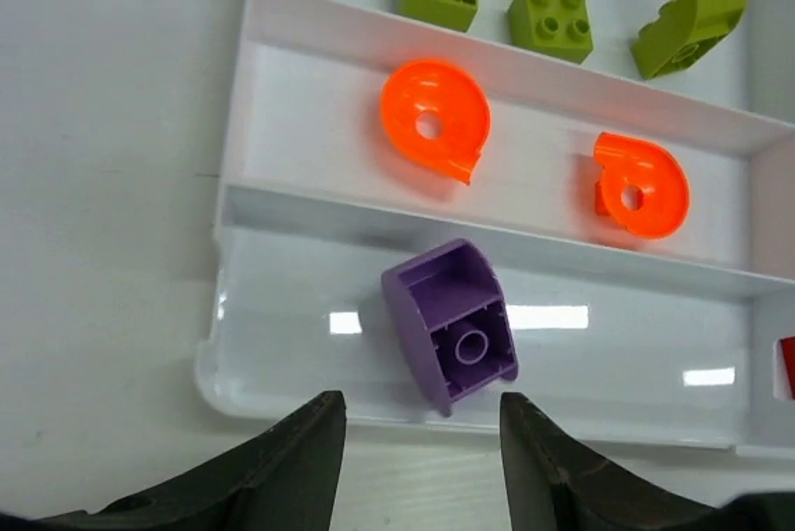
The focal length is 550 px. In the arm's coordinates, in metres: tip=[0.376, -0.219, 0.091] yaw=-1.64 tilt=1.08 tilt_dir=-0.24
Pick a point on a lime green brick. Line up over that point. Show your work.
Lime green brick: at (546, 27)
Going straight down, the gripper lands at: (382, 414)
Offset right in the image ≈ 0.069 m
Offset up in the image ≈ 0.173 m
Image right, in the arm's axes = (cos(yaw), sin(yaw)) = (cos(-1.64), sin(-1.64)) = (-0.069, -0.998)
Image up, in the arm's axes = (-sin(yaw), cos(yaw)) = (0.998, -0.069)
Move = offset right · image right + offset up · image up = 0.069 · (-0.069, -0.998) + 0.173 · (0.998, -0.069) = (0.168, -0.081) m
New position = tip + move = (0.376, -0.219) + (0.168, -0.081) = (0.544, -0.300) m
Length of the move = √(0.168² + (-0.081)²) = 0.187 m
Lined up before the move (within 0.02 m)? 0.187 ≥ 0.02, so no
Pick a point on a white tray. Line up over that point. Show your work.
White tray: at (645, 343)
Going straight down, the gripper lands at: (382, 414)
Offset right in the image ≈ 0.129 m
Offset up in the image ≈ 0.034 m
Image right, in the arm's axes = (cos(yaw), sin(yaw)) = (cos(-1.64), sin(-1.64)) = (-0.069, -0.998)
Image up, in the arm's axes = (-sin(yaw), cos(yaw)) = (0.998, -0.069)
Move = offset right · image right + offset up · image up = 0.129 · (-0.069, -0.998) + 0.034 · (0.998, -0.069) = (0.025, -0.131) m
New position = tip + move = (0.376, -0.219) + (0.025, -0.131) = (0.401, -0.350) m
Length of the move = √(0.025² + (-0.131)²) = 0.133 m
Lined up before the move (within 0.02 m)? 0.133 ≥ 0.02, so no
